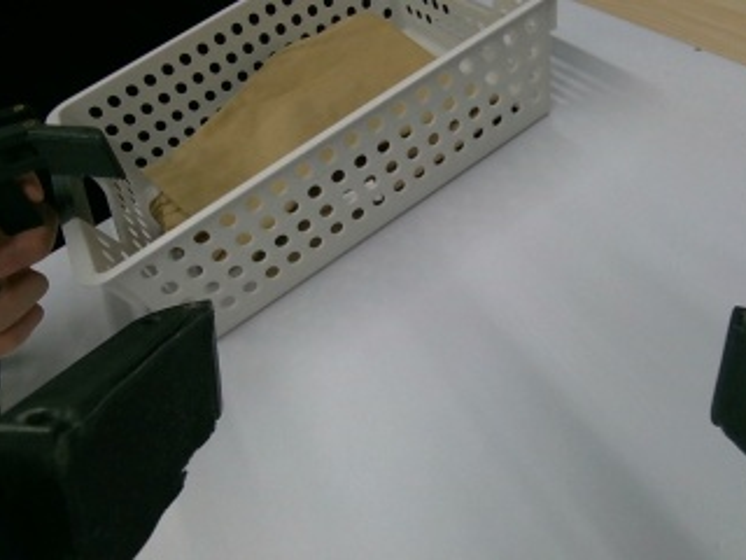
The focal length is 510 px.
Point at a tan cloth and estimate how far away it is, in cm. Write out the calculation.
Location: (343, 64)
Edges: (156, 185), (397, 29)
Size in pixels = √((397 − 156)² + (185 − 29)²) = 287 px
Real size ≈ 21.4 cm
Depth = focal length × real size ÷ size in pixels = 510 × 21.4 ÷ 287 = 38.0 cm
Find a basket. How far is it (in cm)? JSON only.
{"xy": [290, 220], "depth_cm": 27.4}
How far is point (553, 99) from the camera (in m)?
0.345
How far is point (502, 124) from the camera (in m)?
0.319
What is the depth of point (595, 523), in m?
0.197
